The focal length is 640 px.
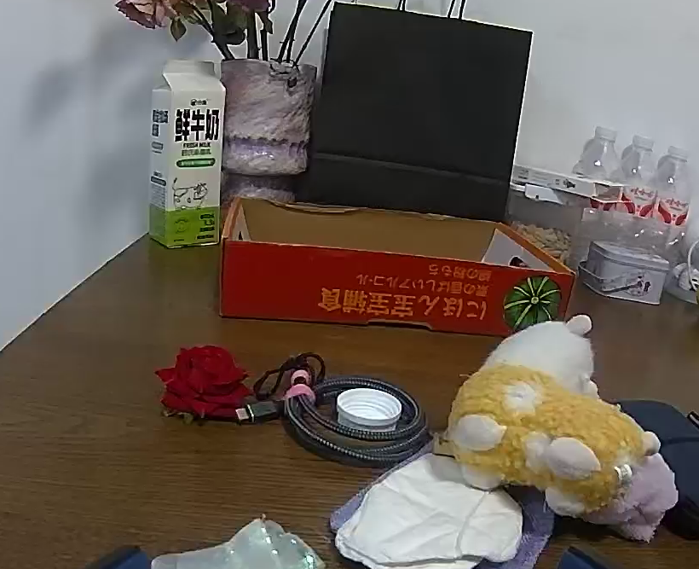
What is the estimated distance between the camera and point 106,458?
329 millimetres

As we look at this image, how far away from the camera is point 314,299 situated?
55.8cm

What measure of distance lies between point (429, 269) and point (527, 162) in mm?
426

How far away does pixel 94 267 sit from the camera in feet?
3.140

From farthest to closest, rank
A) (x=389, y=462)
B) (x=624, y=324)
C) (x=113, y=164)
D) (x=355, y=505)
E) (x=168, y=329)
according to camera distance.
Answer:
(x=113, y=164) → (x=624, y=324) → (x=168, y=329) → (x=389, y=462) → (x=355, y=505)

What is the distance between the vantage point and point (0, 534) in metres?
0.255

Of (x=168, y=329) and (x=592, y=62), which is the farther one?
(x=592, y=62)

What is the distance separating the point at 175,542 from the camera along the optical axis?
27.2 centimetres

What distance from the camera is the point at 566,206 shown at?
2.646 ft

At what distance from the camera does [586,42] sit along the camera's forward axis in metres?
0.846

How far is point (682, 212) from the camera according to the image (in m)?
0.858

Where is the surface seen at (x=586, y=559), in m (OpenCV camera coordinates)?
(0.050, 0.056, 0.117)

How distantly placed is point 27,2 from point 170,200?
0.457 metres

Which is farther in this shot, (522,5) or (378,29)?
(522,5)

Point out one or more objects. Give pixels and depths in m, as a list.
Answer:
- wooden table (35, 439): 0.337 m

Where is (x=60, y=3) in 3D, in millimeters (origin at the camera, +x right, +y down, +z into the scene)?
(-433, -447, 839)

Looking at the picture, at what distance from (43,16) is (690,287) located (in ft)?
3.508

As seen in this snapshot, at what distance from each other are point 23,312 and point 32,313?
18 mm
